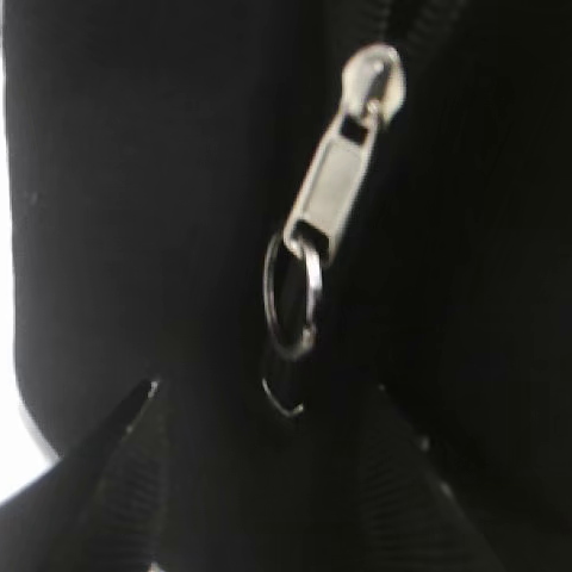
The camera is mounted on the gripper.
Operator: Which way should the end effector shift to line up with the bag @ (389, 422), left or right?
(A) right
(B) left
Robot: (A) right
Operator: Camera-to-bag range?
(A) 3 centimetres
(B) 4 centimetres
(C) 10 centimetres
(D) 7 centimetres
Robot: (C) 10 centimetres
